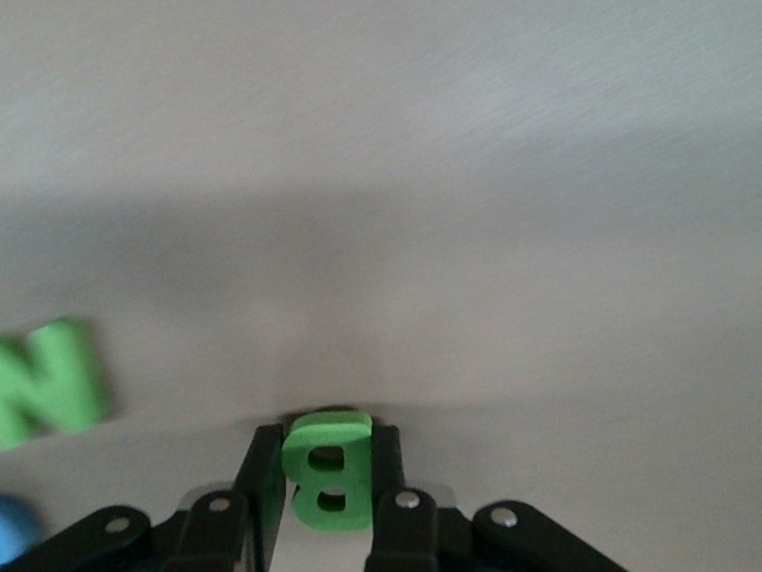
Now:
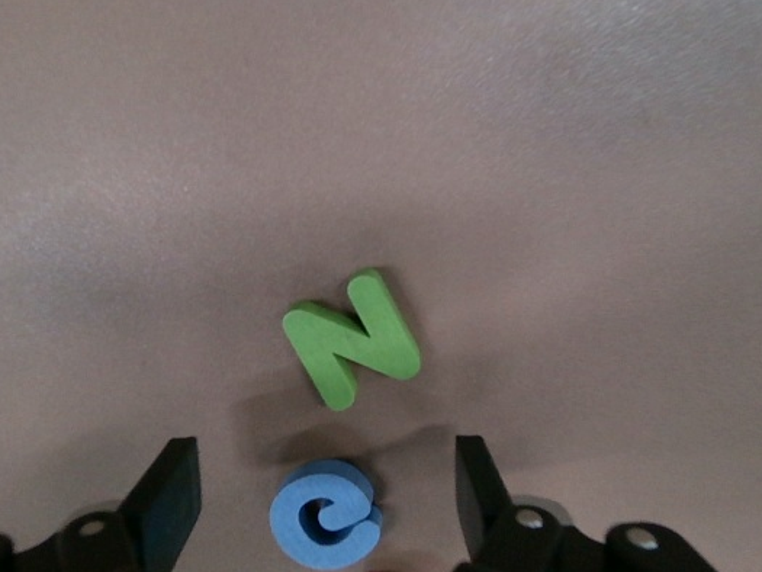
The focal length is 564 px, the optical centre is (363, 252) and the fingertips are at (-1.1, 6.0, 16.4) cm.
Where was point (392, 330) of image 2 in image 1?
[73, 382]
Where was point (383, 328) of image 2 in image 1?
[63, 379]
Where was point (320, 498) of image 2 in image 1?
out of view
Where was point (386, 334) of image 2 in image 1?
[65, 385]
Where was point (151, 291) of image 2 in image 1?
out of view
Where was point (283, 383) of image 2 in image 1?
out of view
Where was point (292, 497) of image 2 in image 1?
out of view
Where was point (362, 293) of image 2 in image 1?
[46, 344]
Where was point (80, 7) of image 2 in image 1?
out of view
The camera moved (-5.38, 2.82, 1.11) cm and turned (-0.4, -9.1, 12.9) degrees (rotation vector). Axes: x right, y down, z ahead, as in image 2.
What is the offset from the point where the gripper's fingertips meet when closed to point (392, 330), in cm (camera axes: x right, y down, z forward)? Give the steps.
Match in image 1: (73, 382)
Lens distortion: small
Corrected for the turn = (73, 382) rotated by (0.4, 9.1, -12.9) degrees = (211, 418)
Shift in x = 211 - 392 = -181 px
Pixels from centre = 211 - 363 = -152 px
Depth = (focal length · move right - pixels from centre · move ahead) / shift = (564 · (-5.38) - (-152) · 1.11) / (-181) = (-3034.32 - (-168.72)) / (-181) = -2865.6 / (-181) = 15.8 cm
Right of the camera = (x - centre x) · depth / focal length = (392 - 363) · 15.8 / 564 = 0.8 cm
Down from the camera = (y - centre y) · depth / focal length = (330 - 252) · 15.8 / 564 = 2.2 cm
Offset = (right, down, depth) - fingertips = (0.8, 2.2, 15.8) - (-1.1, 6.0, 16.4) = (1.9, -3.8, -0.6) cm
Between the fingers? no
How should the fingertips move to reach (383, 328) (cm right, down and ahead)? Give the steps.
Match in image 1: (63, 379)
Lens distortion: small
Corrected for the turn = (63, 379) rotated by (0.4, 9.1, -12.9) degrees = (202, 417)
Shift in x = 202 - 383 = -181 px
Pixels from centre = 202 - 363 = -161 px
Depth = (focal length · move right - pixels from centre · move ahead) / shift = (564 · (-5.38) - (-161) · 1.11) / (-181) = (-3034.32 - (-178.71)) / (-181) = -2855.61 / (-181) = 15.8 cm
Right of the camera = (x - centre x) · depth / focal length = (383 - 363) · 15.8 / 564 = 0.6 cm
Down from the camera = (y - centre y) · depth / focal length = (328 - 252) · 15.8 / 564 = 2.1 cm
Offset = (right, down, depth) - fingertips = (0.6, 2.1, 15.8) - (-1.1, 6.0, 16.4) = (1.7, -3.9, -0.6) cm
Between the fingers? no
